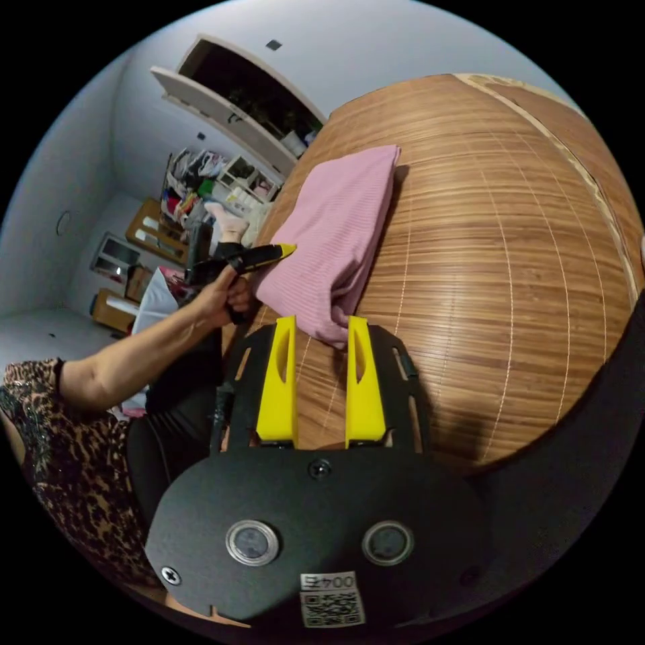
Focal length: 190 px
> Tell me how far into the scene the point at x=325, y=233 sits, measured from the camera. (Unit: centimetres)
29.4
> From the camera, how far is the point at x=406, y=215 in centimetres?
24.6
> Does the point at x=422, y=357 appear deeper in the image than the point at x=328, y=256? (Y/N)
N
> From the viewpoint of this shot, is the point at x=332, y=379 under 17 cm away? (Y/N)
N
